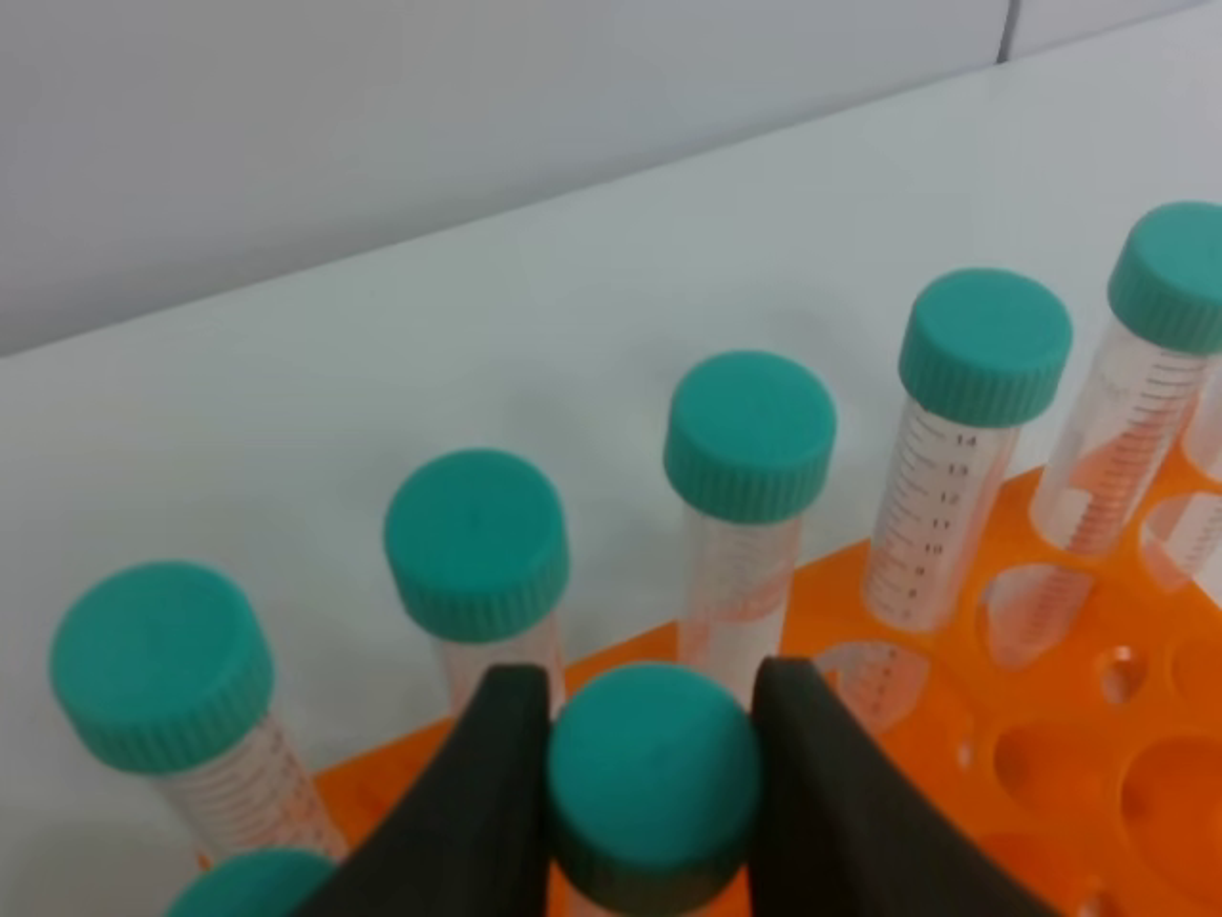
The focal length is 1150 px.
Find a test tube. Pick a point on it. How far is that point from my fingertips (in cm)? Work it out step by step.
Where the fingertips would meet: pixel (653, 748), depth ≈ 12.4 cm
Test tube: pixel (650, 778), depth ≈ 10.5 cm
Ahead = object depth − fingertip depth = 10.5 − 12.4 = -1.9 cm
Right of the fingertips ≈ -0.1 cm
Down from the fingertips ≈ -0.2 cm
Total distance = √(ahead² + right² + down²) = √((-1.9)² + (-0.1)² + (-0.2)²) = 1.9 cm
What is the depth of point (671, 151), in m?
0.435
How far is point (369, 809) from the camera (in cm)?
23.7
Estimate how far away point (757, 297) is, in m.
0.387
